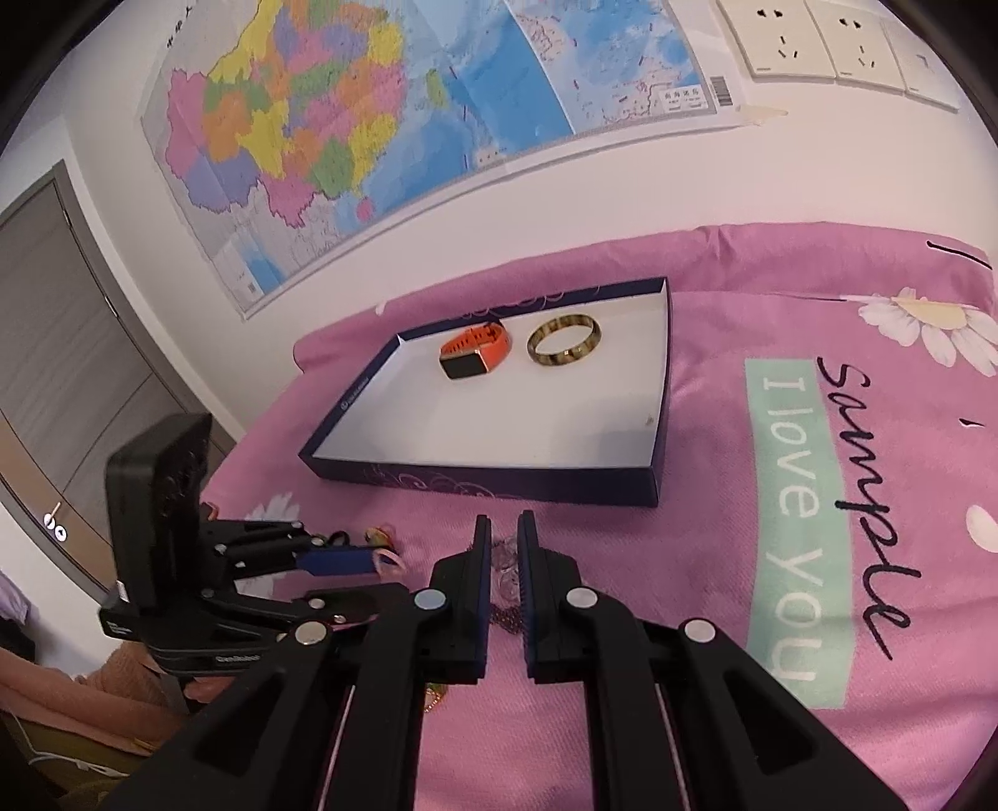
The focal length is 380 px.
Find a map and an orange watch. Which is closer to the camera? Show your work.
Map: pixel (292, 176), depth ≈ 38.8 cm
Orange watch: pixel (473, 356), depth ≈ 31.3 cm
Compare the depths: 31.3 < 38.8
Closer: orange watch
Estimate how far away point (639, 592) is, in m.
0.15
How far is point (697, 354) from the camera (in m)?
0.23
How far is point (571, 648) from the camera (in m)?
0.06
